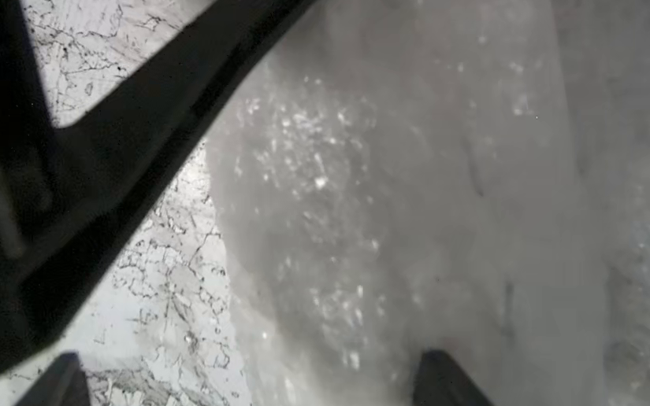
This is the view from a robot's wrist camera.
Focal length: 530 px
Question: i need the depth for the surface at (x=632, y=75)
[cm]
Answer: It's about 15.5 cm away.

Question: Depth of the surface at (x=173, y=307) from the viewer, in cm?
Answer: It's about 22.1 cm away.

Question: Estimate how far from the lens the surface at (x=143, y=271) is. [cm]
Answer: Around 22.0 cm.

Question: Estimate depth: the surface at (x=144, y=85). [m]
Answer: Roughly 0.069 m.

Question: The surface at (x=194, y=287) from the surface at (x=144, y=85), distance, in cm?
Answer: The distance is about 15.4 cm.

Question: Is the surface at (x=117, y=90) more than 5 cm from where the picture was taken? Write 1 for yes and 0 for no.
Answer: 1

